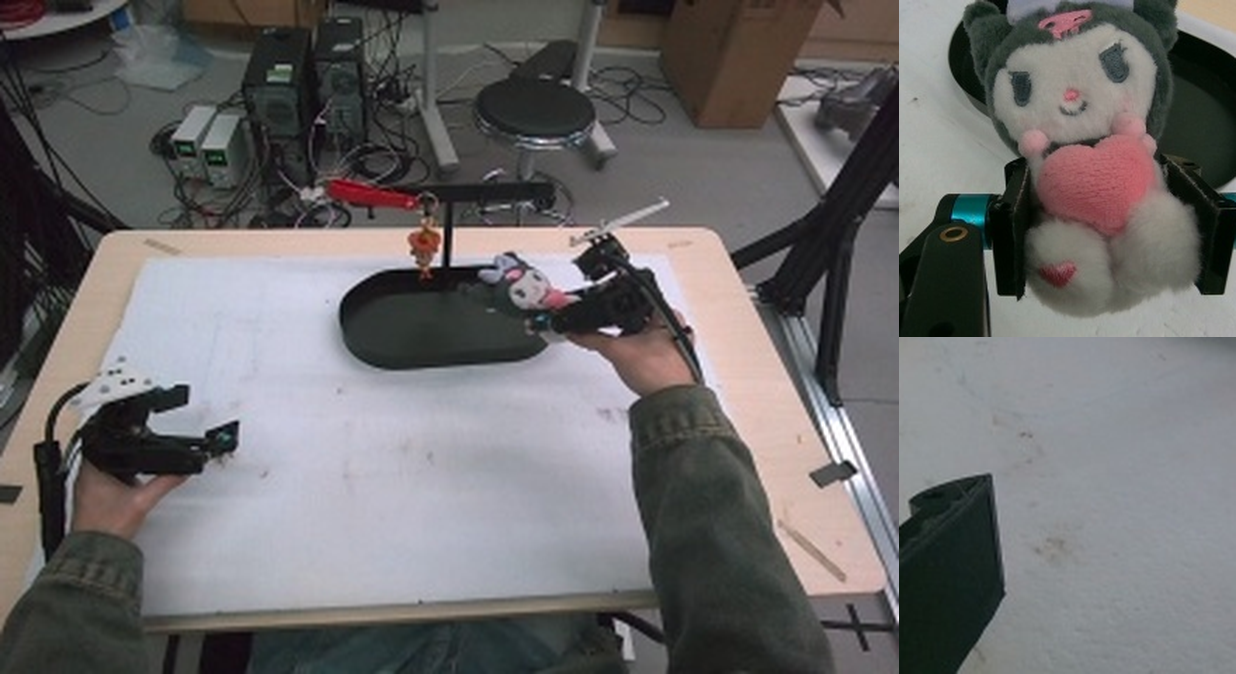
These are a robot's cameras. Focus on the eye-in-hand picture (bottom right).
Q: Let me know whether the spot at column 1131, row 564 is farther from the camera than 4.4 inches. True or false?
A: true
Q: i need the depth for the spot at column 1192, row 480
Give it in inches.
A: 7.9 inches.
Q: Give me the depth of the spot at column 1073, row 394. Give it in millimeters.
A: Approximately 232 millimeters.
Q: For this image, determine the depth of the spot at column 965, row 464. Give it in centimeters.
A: Roughly 20.5 centimeters.
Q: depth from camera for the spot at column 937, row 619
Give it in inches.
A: The depth is 3.1 inches.
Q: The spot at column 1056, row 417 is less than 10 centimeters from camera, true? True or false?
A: false
